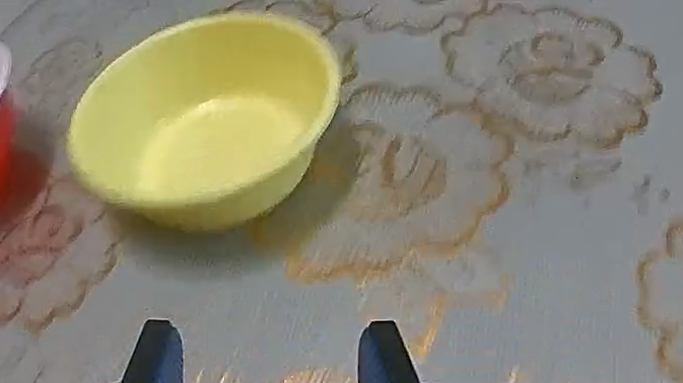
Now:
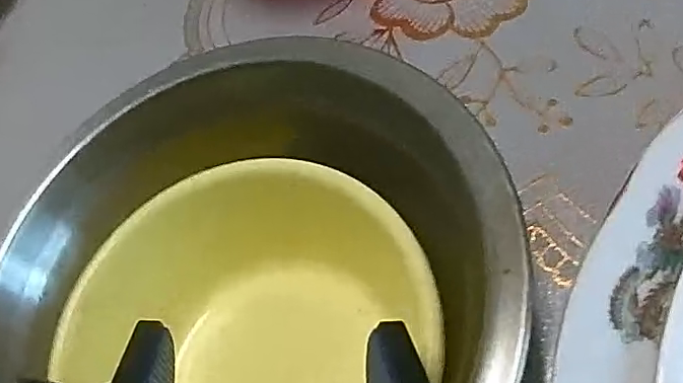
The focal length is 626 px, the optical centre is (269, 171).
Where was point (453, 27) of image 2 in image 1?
[19, 315]
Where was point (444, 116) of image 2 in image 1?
out of view
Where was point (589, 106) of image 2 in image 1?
out of view
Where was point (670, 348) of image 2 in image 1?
out of view
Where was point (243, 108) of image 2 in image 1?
out of view
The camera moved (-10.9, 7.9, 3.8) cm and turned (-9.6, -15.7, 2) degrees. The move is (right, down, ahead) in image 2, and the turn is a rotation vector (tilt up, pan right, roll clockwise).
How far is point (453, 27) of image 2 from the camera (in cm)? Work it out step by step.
Same point in image 1: (19, 315)
Lens distortion: too large to triangulate
Depth ≈ 24.1 cm
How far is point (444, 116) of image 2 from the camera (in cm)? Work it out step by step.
Same point in image 1: out of view, so can't triangulate
Depth ≈ 15.4 cm
